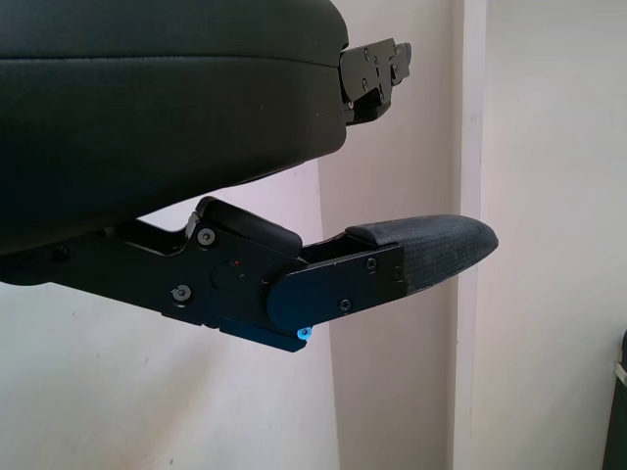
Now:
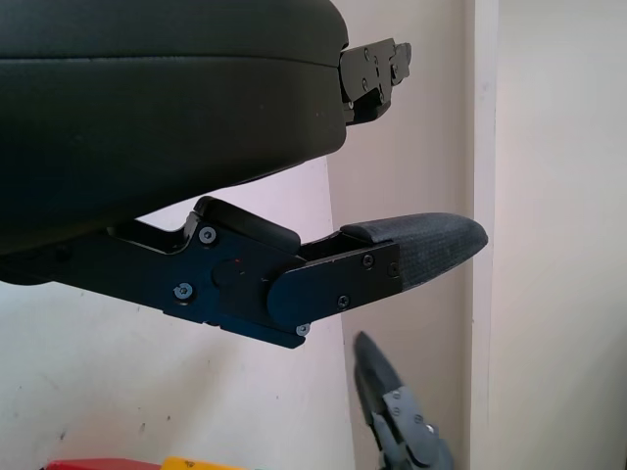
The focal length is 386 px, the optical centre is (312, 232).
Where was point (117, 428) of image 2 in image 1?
out of view
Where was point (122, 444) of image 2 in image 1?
out of view
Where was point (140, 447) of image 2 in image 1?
out of view
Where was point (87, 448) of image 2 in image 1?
out of view
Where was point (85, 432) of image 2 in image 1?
out of view
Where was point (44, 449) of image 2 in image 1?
out of view
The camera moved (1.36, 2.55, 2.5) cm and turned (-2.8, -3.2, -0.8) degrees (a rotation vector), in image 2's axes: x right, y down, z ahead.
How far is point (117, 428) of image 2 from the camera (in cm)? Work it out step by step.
In image 1: out of view, so can't triangulate
Depth ≈ 22.9 cm
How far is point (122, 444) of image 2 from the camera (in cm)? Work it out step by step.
In image 1: out of view, so can't triangulate
Depth ≈ 23.3 cm
